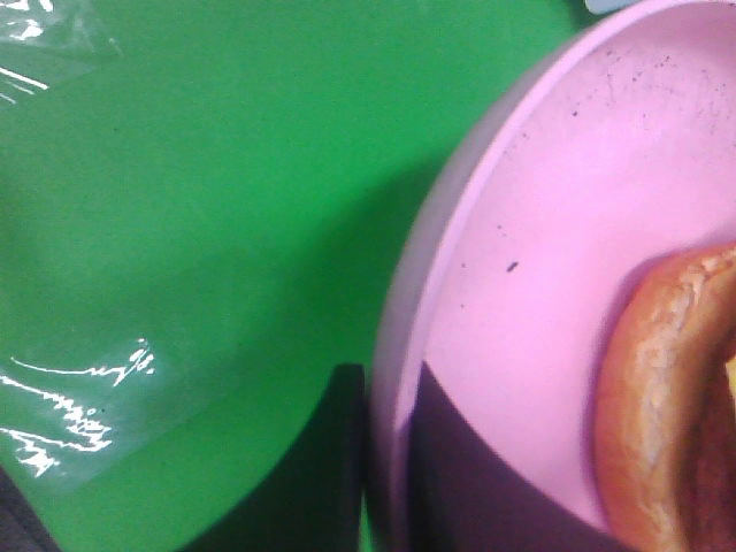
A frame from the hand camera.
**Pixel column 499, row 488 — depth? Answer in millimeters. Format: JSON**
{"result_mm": 75}

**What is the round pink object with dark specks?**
A plate

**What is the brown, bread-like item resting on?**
A pink plate

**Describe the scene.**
A pink plate with small dark specks sits over a bright green surface, holding a shiny brown, bread-like item with red and yellow parts. Dark gripper fingers are at the plate's rim at the bottom of the view. Shiny, clear plastic-like glare shows on the left, and a pale object peeks in at the top.

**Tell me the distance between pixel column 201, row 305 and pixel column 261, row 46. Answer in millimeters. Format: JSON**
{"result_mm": 115}

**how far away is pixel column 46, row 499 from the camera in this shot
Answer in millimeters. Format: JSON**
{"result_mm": 228}

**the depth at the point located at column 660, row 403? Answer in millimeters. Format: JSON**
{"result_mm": 152}

